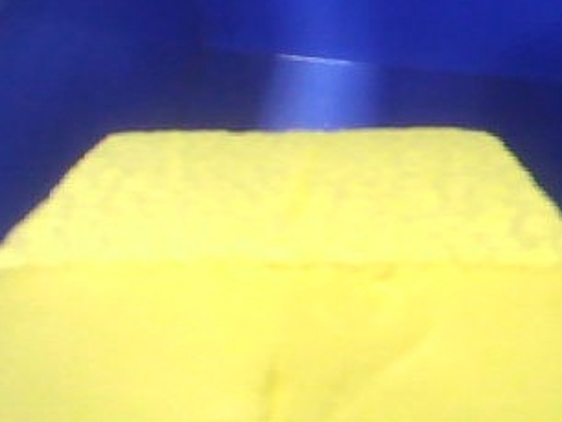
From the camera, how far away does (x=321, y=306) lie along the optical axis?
0.268ft

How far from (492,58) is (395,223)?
44.8 centimetres

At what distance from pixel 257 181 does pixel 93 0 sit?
0.28 meters

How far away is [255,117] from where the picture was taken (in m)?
0.49

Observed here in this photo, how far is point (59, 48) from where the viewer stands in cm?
32.9

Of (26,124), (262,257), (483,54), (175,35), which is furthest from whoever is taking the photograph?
(483,54)

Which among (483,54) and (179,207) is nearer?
(179,207)

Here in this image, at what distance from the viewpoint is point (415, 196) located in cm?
9.5

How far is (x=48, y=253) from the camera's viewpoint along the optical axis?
8.2cm

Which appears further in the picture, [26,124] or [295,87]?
[295,87]

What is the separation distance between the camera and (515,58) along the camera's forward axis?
511mm

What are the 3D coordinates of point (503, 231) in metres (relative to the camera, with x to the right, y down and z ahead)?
(0.021, 0.002, 0.088)

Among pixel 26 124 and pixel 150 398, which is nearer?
pixel 150 398

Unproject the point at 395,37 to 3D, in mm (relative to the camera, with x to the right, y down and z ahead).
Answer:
(66, -99, 514)

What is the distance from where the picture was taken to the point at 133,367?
0.272ft

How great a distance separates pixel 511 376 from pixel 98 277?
3.8cm

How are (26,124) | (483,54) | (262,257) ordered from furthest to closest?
(483,54), (26,124), (262,257)

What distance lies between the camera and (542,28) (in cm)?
49.6

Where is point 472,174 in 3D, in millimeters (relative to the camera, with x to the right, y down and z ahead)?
(21, -4, 101)

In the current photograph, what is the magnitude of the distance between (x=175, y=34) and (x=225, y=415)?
16.32 inches

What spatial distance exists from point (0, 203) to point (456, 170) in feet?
0.73

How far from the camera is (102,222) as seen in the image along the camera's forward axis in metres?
0.09
